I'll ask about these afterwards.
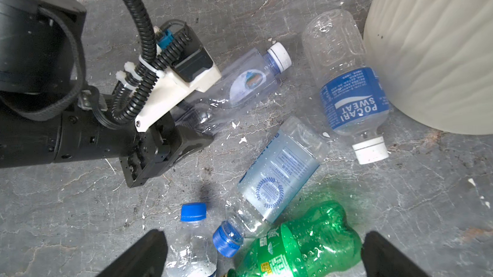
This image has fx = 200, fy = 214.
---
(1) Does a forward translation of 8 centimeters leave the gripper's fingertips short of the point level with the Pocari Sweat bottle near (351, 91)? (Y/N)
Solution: Y
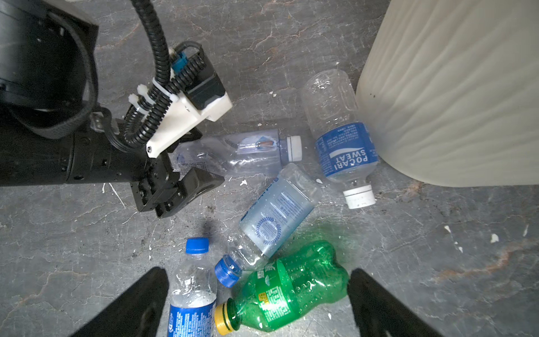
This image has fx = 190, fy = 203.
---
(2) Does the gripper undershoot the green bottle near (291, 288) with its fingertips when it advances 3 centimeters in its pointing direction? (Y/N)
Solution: Y
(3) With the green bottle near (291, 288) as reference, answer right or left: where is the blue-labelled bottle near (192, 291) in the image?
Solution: left
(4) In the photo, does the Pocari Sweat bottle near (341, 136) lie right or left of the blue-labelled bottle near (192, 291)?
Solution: right
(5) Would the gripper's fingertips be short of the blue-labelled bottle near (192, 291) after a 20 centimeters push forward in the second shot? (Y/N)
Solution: N
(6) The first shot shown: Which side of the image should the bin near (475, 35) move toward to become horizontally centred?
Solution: left
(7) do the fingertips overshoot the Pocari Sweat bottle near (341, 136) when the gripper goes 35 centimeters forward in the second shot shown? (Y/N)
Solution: Y
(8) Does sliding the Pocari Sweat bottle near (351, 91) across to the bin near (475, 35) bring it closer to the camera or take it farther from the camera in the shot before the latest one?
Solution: closer
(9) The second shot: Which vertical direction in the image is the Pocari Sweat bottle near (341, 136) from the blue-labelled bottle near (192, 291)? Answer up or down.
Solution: up
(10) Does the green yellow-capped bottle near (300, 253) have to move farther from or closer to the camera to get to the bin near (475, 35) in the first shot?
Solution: closer
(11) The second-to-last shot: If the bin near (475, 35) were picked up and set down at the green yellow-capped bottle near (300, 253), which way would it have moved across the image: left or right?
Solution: left
